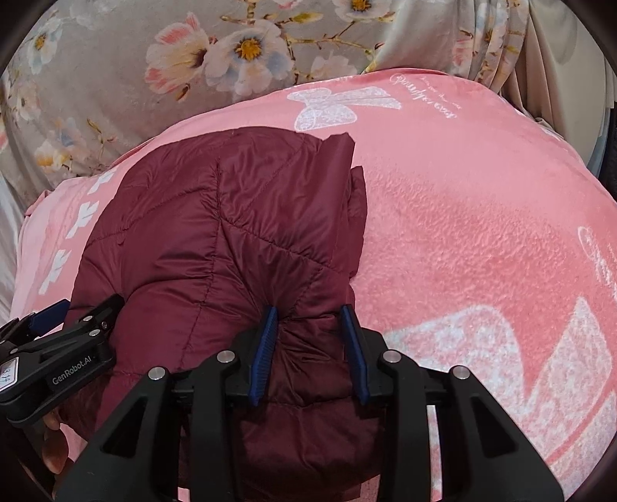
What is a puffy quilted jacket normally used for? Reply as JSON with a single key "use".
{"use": "worn to keep the body warm in cold weather"}
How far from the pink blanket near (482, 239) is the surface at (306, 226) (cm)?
14.8cm
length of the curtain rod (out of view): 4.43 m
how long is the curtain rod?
The curtain rod is 4.43 m long.
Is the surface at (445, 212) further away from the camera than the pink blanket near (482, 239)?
yes
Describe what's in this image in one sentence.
A black gripper with blue-padded fingers is at a folded maroon quilted garment lying on a pink cover with white bow patterns, with floral fabric behind it.
